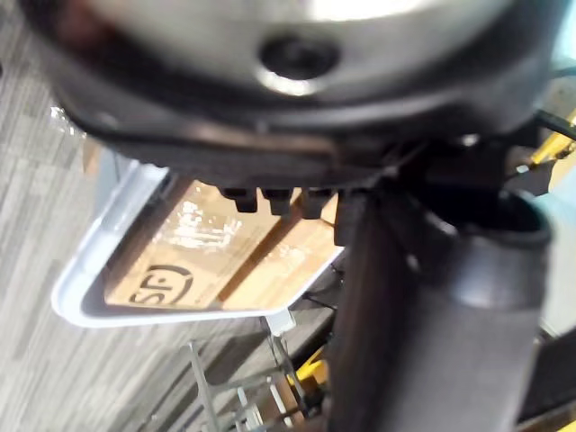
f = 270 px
1. distance from camera to the surface at [23, 117], in inches?
22.6
2. the surface at [305, 123] further than 0.7 inches from cam
yes
3. i need the depth for the surface at [335, 413]
[inches]
2.5
4. In three-dimensional space, how far apart are the surface at [305, 123] and the surface at [155, 161], in inches?
1.5
5. From where the camera is, is the surface at [473, 326] the more distant one compared to the surface at [37, 73]?
no
6. How much extra depth does the surface at [155, 161] have over the surface at [265, 17], in inches?
0.9
